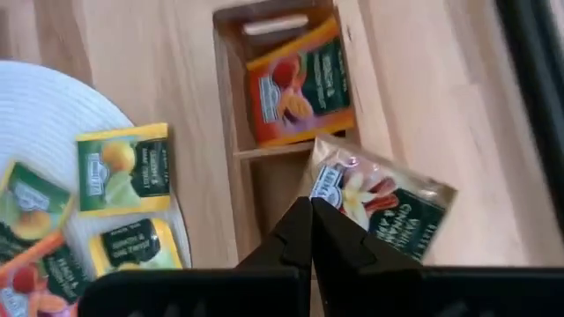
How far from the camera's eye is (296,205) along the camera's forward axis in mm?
95

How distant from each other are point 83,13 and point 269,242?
11.10 inches

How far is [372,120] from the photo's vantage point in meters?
0.210

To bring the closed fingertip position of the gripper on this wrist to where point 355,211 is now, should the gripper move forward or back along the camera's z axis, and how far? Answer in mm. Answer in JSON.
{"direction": "forward", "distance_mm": 39}

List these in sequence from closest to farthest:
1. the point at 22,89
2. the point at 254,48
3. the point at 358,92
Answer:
the point at 254,48 < the point at 358,92 < the point at 22,89

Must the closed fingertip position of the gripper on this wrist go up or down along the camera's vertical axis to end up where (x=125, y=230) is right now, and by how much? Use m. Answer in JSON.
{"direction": "down", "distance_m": 0.034}

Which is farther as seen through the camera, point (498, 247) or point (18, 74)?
point (18, 74)

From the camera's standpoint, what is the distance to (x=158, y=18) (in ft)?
0.767

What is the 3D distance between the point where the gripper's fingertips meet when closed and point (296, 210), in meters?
0.021

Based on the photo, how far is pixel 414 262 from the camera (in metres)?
0.060

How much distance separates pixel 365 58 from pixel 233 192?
140mm

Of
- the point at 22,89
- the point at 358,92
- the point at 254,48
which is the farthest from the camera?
the point at 22,89

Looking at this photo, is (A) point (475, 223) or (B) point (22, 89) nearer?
(A) point (475, 223)

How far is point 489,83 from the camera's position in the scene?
204 millimetres

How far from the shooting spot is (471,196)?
198 millimetres

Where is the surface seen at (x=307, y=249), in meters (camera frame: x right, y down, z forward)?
(0.005, 0.021, 0.066)

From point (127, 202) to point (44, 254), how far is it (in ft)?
0.252

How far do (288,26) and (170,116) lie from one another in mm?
115

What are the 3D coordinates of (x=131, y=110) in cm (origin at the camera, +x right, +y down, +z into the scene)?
(-12.5, -4.0, 22.7)

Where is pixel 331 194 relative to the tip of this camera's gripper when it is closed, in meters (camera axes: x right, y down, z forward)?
(0.013, 0.000, 0.043)

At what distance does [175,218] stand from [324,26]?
0.557 ft

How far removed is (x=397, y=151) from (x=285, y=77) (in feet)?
0.315

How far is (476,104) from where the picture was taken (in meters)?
0.204

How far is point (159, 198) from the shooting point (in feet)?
0.701

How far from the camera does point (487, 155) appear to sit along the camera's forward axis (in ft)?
0.656

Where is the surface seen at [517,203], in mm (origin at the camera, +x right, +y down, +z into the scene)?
(160, 30, 195)

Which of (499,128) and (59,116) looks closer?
(499,128)
